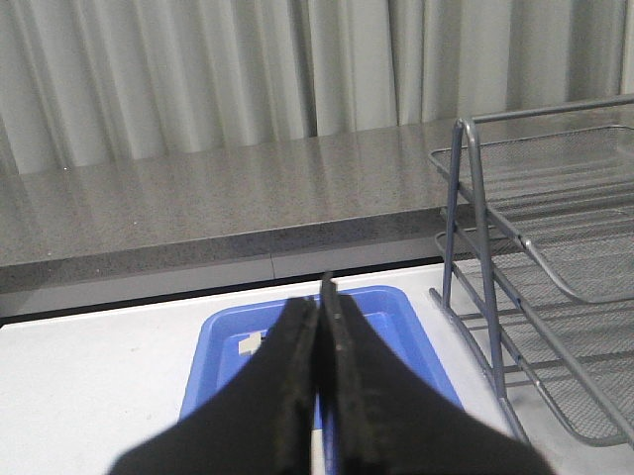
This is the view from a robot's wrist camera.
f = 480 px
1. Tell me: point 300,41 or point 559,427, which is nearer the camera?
Point 559,427.
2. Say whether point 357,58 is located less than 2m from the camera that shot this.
Yes.
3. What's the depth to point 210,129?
1.249m.
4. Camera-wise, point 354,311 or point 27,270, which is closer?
Point 354,311.
